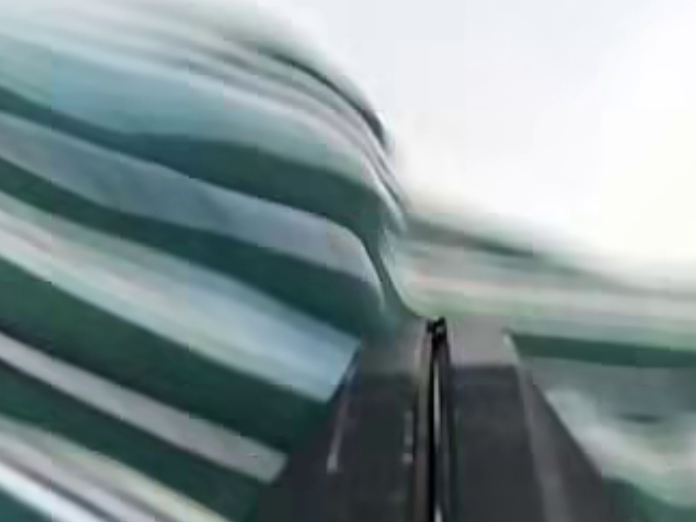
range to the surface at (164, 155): 14 cm.
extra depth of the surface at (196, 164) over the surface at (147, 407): 2 cm.
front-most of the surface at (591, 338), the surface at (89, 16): The surface at (591, 338).
